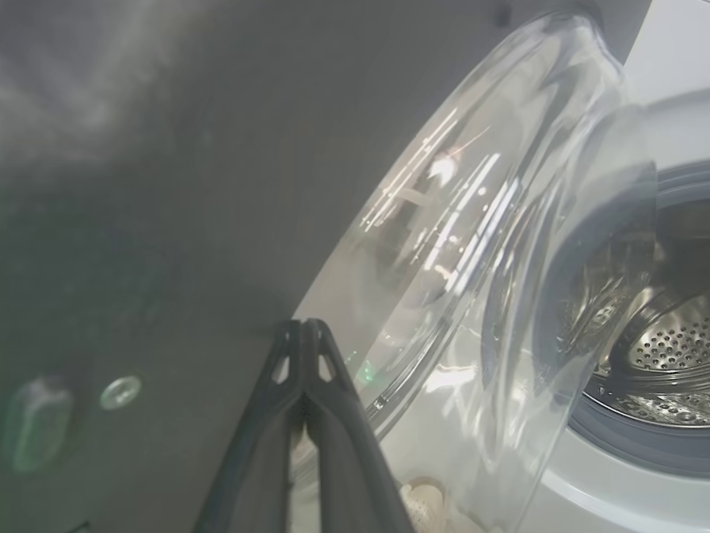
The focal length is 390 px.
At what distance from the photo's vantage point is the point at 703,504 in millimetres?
418

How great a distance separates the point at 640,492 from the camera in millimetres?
447

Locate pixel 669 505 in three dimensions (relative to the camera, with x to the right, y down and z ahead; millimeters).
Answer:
(333, 254, 435)

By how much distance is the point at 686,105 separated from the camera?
33.6cm

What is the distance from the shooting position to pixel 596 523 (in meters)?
0.47

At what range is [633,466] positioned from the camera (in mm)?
446

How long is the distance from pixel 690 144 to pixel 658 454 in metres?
0.32

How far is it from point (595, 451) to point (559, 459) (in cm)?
4.0

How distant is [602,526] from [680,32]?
49.9 cm

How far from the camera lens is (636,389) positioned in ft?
1.48

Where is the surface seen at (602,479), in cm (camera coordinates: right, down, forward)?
(27.7, 24.0, 46.2)

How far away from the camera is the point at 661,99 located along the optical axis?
1.124 ft

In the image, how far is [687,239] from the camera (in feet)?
1.24

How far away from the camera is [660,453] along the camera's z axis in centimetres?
43.3

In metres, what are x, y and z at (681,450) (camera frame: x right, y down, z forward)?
(0.336, 0.190, 0.426)
